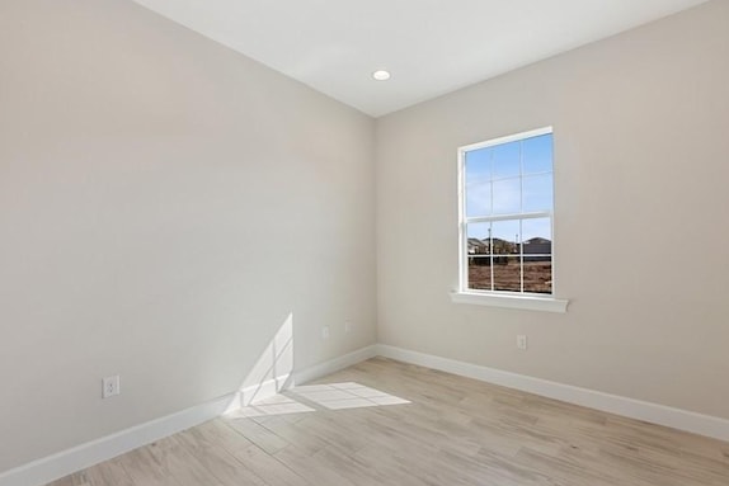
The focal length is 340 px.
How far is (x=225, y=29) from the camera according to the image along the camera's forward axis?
2.54m

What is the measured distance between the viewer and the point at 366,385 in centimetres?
312

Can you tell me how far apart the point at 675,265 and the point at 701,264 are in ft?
0.43

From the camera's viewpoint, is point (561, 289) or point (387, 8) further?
point (561, 289)

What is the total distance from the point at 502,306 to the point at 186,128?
2940 millimetres

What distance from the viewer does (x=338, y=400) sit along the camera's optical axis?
2.83 meters

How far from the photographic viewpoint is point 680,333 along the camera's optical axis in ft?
7.26

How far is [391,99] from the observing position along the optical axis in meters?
3.63

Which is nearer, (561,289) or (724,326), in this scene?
(724,326)

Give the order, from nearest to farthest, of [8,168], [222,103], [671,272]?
[8,168]
[671,272]
[222,103]

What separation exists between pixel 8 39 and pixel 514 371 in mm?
4020

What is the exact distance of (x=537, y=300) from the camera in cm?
280

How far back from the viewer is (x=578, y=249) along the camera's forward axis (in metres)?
2.64

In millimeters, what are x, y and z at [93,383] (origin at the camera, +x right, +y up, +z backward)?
(-1608, -842, -2057)

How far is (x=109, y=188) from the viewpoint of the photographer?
216cm

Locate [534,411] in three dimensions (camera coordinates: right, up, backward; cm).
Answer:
(130, -129, -251)

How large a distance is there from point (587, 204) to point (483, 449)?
1954mm

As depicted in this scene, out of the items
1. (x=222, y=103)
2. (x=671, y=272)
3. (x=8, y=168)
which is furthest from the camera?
(x=222, y=103)

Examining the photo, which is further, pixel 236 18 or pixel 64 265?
pixel 236 18

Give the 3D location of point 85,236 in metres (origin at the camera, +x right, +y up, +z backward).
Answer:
(-1.64, 0.03, -2.06)

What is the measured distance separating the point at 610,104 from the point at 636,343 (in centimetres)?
177

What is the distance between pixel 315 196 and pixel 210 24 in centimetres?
155

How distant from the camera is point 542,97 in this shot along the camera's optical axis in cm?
284
